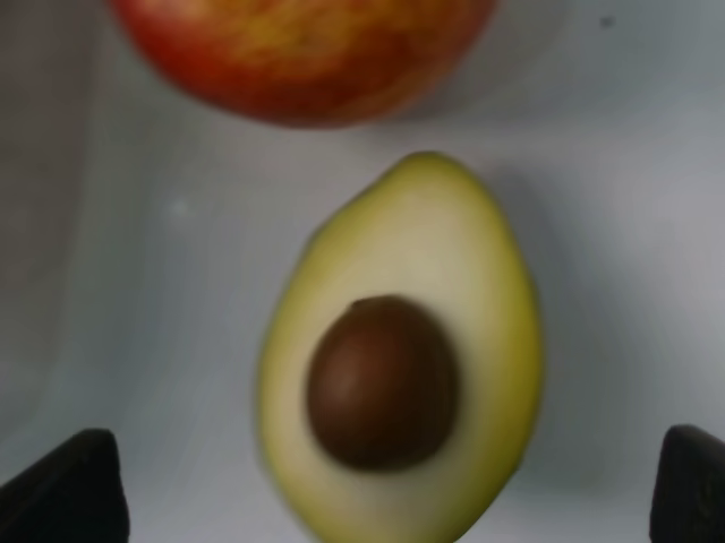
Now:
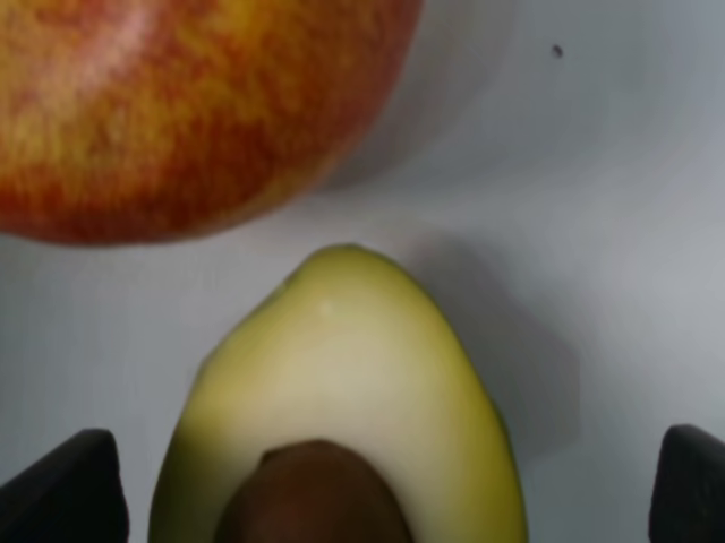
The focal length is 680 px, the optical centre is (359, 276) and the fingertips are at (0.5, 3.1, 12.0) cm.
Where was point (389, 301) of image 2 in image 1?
[458, 195]
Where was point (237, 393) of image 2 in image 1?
[336, 257]
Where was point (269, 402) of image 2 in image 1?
[359, 265]
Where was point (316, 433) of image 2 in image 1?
[392, 290]
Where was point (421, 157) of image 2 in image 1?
[490, 101]
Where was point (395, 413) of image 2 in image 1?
[452, 279]
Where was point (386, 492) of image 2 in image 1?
[439, 336]
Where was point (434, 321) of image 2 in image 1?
[490, 214]
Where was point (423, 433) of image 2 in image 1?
[471, 295]
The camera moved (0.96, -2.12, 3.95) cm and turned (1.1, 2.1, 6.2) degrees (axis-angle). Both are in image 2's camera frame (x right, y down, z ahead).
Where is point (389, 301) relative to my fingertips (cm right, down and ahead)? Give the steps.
Match in image 1: (458, 195)
Lens distortion: small
Corrected for the turn = (458, 195) rotated by (-1.1, -2.1, -6.2) degrees = (424, 200)
Disparity in y = 200 - 301 = -101 px
Pixels from centre = 200 - 276 = -76 px
Depth = (focal length · move down - pixels from centre · move ahead) / disparity = (680 · (-2.12) - (-76) · 3.95) / (-101) = (-1441.6 - (-300.2)) / (-101) = -1141.4 / (-101) = 11.3 cm
Right of the camera = (x - centre x) · depth / focal length = (389 - 359) · 11.3 / 680 = 0.5 cm
Down from the camera = (y - centre y) · depth / focal length = (301 - 276) · 11.3 / 680 = 0.4 cm
From the fingertips = (right, down, depth) - fingertips = (0.5, 0.4, 11.3) - (0.5, 3.1, 12.0) = (0.0, -2.7, -0.7) cm
Between the fingers? no
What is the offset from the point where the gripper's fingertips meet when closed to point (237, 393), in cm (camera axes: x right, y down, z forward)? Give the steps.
Match in image 1: (336, 257)
Lens distortion: small
Corrected for the turn = (336, 257) rotated by (-1.1, -2.1, -6.2) degrees = (310, 274)
Disparity in y = 274 - 393 = -119 px
Pixels from centre = 274 - 276 = -2 px
Depth = (focal length · move down - pixels from centre · move ahead) / disparity = (680 · (-2.12) - (-2) · 3.95) / (-119) = (-1441.6 - (-7.9)) / (-119) = -1433.7 / (-119) = 12.0 cm
Right of the camera = (x - centre x) · depth / focal length = (237 - 359) · 12.0 / 680 = -2.2 cm
Down from the camera = (y - centre y) · depth / focal length = (393 - 276) · 12.0 / 680 = 2.1 cm
From the fingertips = (right, down, depth) - fingertips = (-2.2, 2.1, 12.0) - (0.5, 3.1, 12.0) = (-2.7, -1.0, 0.0) cm
Between the fingers? maybe
